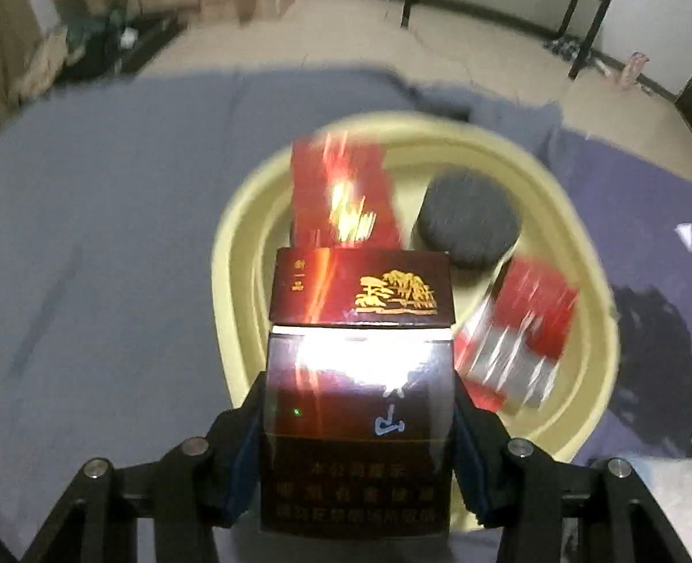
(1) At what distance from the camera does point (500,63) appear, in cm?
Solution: Roughly 112.1 cm from the viewpoint.
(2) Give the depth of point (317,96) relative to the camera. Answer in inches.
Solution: Maybe 11.8 in.
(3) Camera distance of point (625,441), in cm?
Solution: Depth: 19.0 cm.
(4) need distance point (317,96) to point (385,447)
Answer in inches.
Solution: Just about 12.1 in.
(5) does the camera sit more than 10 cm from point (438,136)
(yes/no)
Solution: yes
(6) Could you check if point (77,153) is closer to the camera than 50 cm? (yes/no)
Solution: yes
